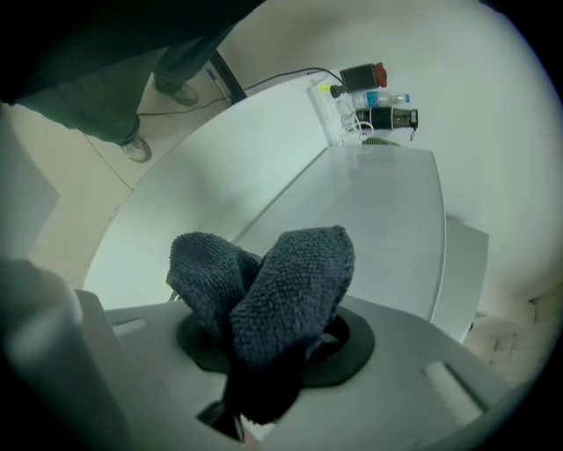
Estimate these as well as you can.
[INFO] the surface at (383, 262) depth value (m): 0.11
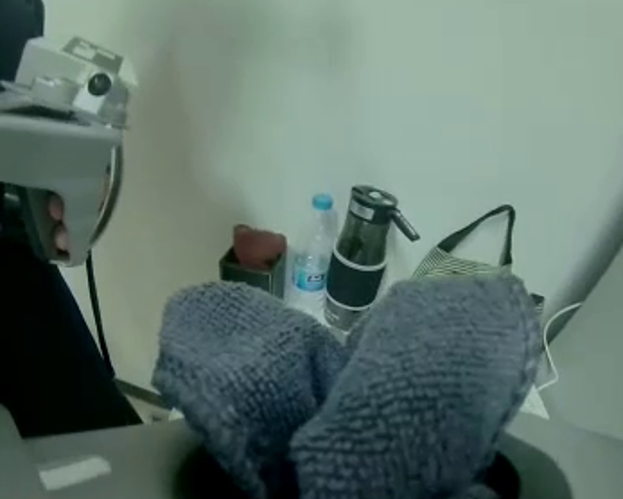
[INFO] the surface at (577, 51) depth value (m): 0.22
